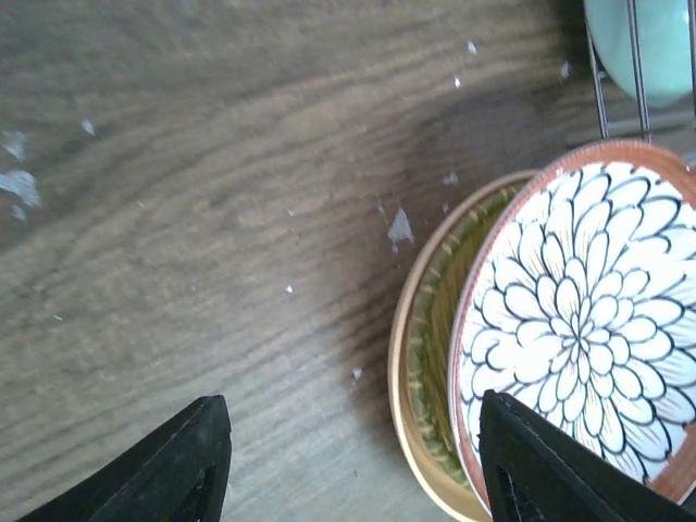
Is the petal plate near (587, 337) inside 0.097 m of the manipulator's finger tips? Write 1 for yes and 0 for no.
0
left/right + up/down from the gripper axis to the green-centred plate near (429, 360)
right: 0.035 m, down: 0.052 m
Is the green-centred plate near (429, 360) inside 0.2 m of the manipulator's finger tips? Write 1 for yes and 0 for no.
1
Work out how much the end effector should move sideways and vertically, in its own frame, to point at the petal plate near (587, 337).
right: 0.133 m, down: 0.067 m
